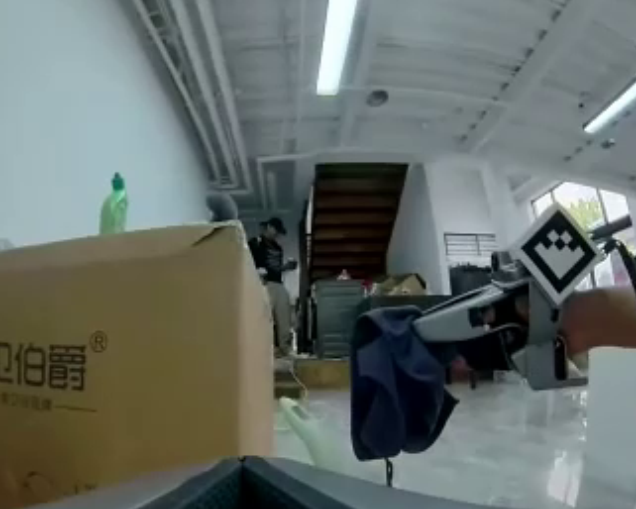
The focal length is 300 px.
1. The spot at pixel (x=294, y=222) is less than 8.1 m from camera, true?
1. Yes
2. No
1
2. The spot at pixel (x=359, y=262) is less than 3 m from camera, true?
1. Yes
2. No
2
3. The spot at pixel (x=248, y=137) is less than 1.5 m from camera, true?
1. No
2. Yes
1
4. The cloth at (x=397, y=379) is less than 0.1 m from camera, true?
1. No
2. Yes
1
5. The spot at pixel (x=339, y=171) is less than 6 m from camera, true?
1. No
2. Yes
2
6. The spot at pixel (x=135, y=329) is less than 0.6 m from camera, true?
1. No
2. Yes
2
